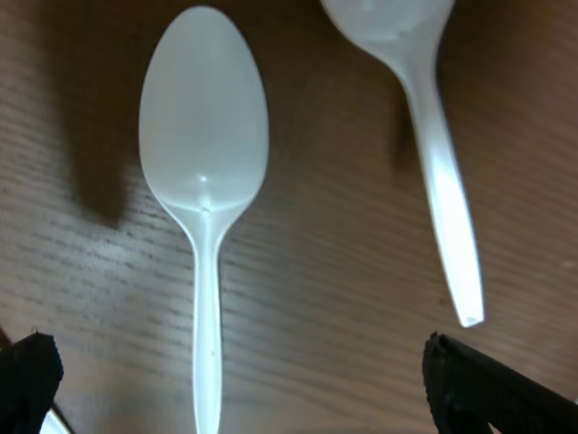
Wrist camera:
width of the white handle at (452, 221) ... 1.1 cm
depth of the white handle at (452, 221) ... 13.4 cm
